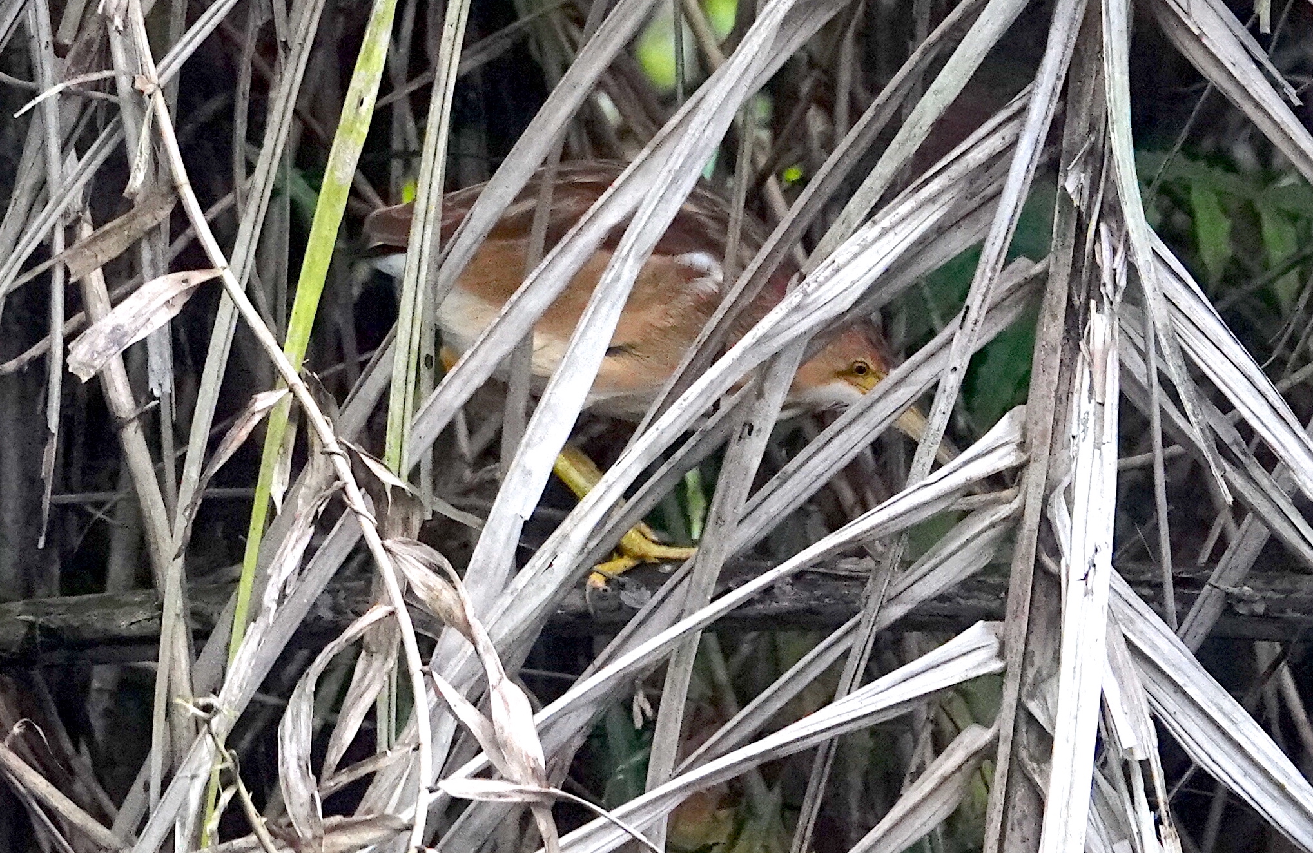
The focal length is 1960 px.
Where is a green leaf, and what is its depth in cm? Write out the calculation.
Pixel: (1279, 251)
Endpoints: (1271, 205), (1290, 308)
Apparent span = √((1290 - 1271)² + (308 - 205)²) = 105 px
Physical span ≈ 5.7 cm
Depth = focal length × physical span / apparent span = 1960 × 5.7 / 105 = 106.4 cm
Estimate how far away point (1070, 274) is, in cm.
72.1
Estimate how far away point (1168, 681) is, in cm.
70.3
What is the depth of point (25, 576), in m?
1.01
